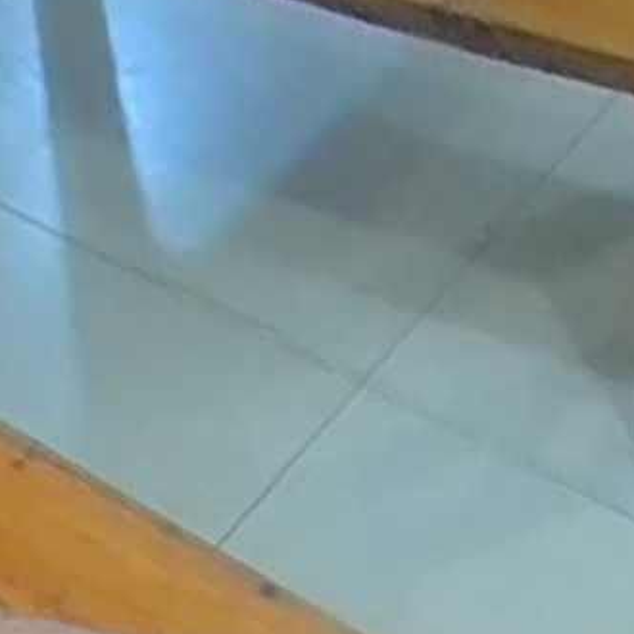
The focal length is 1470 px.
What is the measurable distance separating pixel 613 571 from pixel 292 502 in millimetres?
339

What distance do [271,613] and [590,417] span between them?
1029 millimetres

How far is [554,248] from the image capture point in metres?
1.68

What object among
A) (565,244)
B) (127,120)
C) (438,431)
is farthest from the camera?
(127,120)

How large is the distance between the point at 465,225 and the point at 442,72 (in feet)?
0.87

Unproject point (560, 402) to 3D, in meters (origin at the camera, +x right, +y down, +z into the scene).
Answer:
(0.241, 0.085, 1.450)

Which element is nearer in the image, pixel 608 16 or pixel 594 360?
pixel 608 16

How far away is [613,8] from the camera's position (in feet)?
4.10

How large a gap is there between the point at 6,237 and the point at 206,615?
4.366ft

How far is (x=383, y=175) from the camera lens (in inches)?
68.06

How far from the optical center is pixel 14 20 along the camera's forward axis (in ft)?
6.36

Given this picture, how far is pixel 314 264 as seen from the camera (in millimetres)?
1728

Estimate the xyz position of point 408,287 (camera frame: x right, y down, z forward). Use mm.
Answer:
(108, -35, 1736)

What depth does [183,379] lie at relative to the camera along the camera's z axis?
1554 millimetres

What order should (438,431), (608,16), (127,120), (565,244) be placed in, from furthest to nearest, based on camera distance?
1. (127,120)
2. (565,244)
3. (438,431)
4. (608,16)

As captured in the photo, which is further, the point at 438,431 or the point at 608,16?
the point at 438,431

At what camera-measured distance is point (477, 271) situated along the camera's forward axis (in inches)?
67.71

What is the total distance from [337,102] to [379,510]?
635mm

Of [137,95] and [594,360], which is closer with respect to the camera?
[594,360]

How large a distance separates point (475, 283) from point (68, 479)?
4.160 ft

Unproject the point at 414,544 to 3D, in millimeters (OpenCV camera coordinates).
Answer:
(100, 235, 1505)

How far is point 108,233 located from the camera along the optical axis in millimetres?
1683

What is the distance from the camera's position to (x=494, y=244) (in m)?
1.71
